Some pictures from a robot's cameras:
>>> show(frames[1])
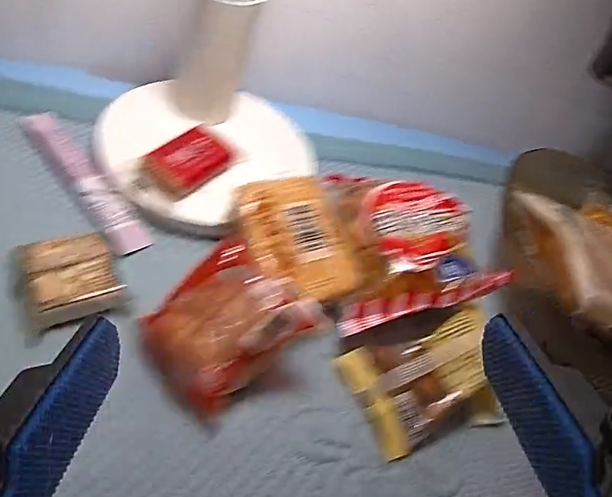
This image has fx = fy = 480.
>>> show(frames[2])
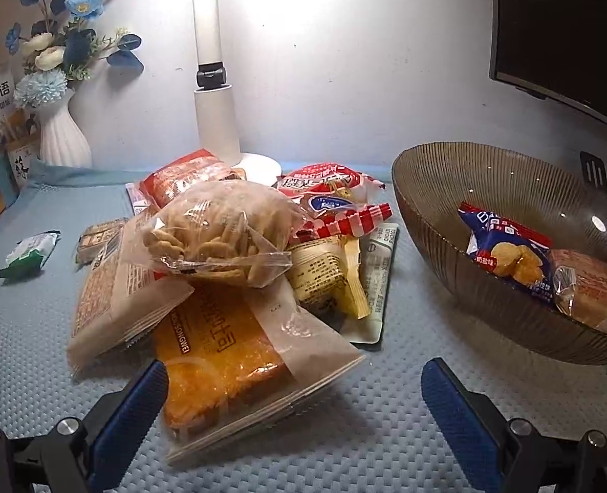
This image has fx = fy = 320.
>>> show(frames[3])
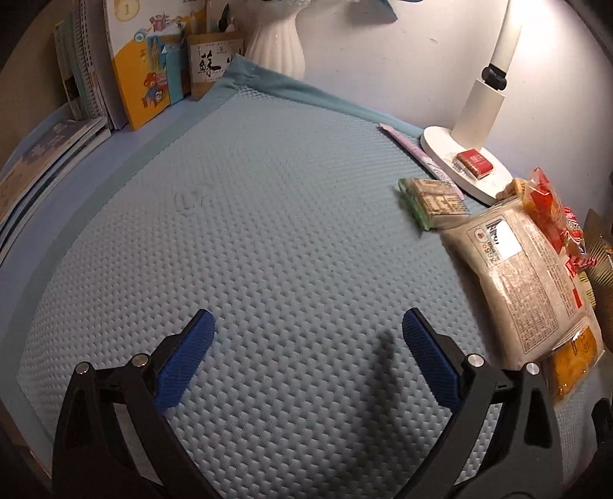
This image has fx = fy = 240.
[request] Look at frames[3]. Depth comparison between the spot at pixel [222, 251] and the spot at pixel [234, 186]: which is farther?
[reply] The spot at pixel [234, 186]
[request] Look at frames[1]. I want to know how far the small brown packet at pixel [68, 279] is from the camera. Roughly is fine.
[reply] 217 mm
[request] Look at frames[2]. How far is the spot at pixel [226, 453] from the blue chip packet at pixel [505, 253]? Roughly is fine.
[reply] 208 mm
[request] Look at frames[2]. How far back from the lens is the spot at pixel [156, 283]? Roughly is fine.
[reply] 149 mm
